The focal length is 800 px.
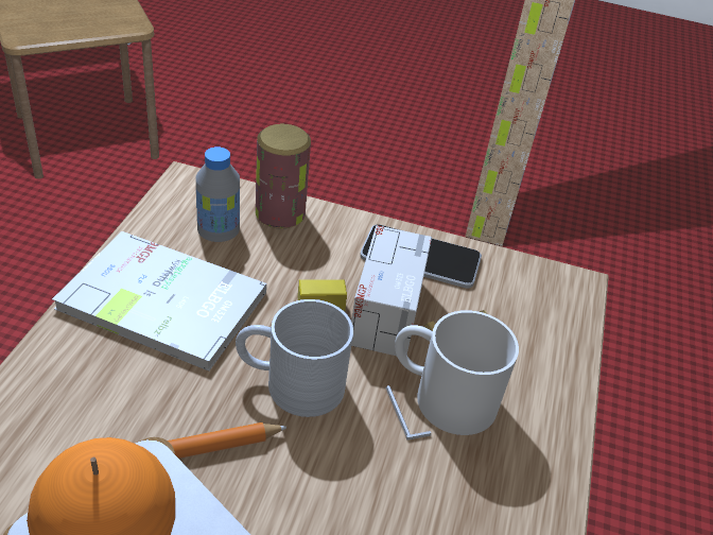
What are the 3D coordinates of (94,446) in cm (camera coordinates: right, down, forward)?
(-12.0, 8.2, 36.4)

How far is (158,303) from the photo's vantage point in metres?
0.89

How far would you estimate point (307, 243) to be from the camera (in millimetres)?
1021

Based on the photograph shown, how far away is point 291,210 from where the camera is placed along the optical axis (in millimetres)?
1016

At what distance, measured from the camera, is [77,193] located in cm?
250.9

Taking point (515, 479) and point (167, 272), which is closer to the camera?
point (515, 479)

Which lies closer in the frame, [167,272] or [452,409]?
[452,409]

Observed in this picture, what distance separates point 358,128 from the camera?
9.696 feet

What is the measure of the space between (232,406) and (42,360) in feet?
0.69

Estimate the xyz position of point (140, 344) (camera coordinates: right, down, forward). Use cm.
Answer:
(-23.6, 8.4, 86.6)

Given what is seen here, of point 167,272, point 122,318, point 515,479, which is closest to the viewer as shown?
point 515,479

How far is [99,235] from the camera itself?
7.787 ft

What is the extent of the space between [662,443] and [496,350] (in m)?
1.38

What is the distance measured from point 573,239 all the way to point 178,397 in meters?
1.99

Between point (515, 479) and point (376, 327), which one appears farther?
point (376, 327)

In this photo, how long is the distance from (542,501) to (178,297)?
0.44 meters

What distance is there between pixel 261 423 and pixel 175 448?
0.09m

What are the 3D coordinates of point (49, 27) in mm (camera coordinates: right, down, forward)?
(-912, -713, 2346)

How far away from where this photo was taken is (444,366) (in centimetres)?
77.4

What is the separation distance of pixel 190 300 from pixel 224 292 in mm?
40

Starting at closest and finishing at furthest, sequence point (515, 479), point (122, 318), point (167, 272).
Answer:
1. point (515, 479)
2. point (122, 318)
3. point (167, 272)

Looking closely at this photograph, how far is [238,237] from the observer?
3.333 feet

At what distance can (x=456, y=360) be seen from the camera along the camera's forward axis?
869 millimetres
